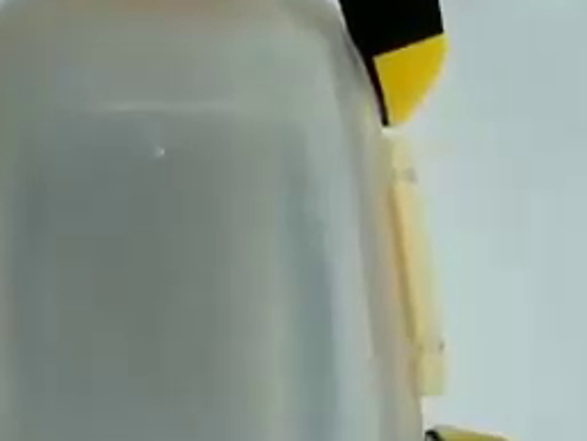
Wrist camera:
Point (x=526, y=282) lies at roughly 21 cm from the camera.
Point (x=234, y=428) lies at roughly 11 cm from the camera.
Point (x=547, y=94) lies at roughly 26 cm from the camera.
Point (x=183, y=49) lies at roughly 14 cm from the camera.
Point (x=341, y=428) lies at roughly 12 cm from the camera.
